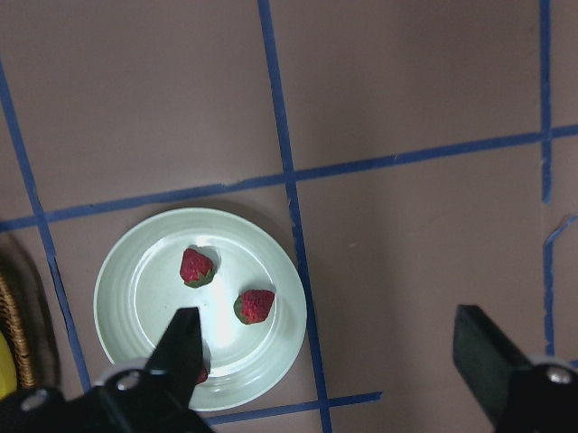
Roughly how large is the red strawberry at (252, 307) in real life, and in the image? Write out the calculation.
Actual size ≈ 3.4 cm
Edges: (233, 307), (270, 307)
Size in pixels = 270 - 233 = 37 px
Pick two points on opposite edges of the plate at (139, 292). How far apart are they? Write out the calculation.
Actual size ≈ 19.6 cm
Edges: (111, 251), (295, 358)
Size in pixels = √((295 - 111)² + (358 - 251)²) = 213 px
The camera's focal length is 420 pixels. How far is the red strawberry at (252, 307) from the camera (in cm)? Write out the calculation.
Depth = focal length · actual size / size in pixels = 420 · 3.4 / 37 = 38.6 cm
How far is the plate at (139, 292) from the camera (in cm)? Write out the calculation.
Depth = focal length · actual size / size in pixels = 420 · 19.6 / 213 = 38.6 cm
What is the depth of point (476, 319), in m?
0.131
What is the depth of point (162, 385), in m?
0.106
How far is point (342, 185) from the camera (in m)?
0.393
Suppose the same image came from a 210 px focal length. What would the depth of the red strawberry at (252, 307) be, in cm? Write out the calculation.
Depth = focal length · actual size / size in pixels = 210 · 3.4 / 37 = 19.3 cm
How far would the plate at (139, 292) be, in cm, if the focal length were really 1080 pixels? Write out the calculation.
Depth = focal length · actual size / size in pixels = 1080 · 19.6 / 213 = 99.4 cm
